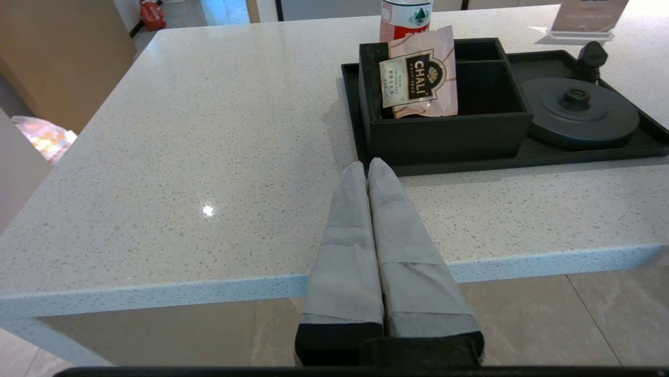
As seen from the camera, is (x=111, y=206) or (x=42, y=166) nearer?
(x=111, y=206)

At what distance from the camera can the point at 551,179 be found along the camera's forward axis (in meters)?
0.37

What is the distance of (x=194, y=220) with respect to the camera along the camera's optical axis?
0.34m

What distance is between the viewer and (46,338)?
0.35m

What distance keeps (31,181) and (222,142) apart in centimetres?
154.6

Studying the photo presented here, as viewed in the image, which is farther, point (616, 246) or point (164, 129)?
point (164, 129)

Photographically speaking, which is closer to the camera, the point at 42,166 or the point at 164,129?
the point at 164,129

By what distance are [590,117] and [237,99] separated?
1.503 ft

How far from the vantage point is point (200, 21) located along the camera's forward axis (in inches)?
120.58

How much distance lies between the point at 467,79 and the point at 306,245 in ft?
0.86

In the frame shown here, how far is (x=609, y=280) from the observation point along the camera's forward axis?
1.19 meters

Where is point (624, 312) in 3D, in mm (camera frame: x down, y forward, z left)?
(378, 1123, -943)

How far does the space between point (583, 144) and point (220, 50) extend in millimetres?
580

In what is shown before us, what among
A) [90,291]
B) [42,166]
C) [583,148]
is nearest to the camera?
[90,291]

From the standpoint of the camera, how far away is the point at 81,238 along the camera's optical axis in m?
0.33

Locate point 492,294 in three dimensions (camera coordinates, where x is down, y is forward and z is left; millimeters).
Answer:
(332, 1171, -530)

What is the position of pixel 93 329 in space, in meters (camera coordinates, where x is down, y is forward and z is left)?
(0.144, 0.370, 0.266)

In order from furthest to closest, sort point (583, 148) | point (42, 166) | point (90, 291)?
point (42, 166)
point (583, 148)
point (90, 291)

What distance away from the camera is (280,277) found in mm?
300

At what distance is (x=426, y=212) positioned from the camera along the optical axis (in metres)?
0.34

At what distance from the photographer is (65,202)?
367 mm

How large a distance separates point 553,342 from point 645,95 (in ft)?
2.89

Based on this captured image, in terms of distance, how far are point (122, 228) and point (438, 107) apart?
340 mm
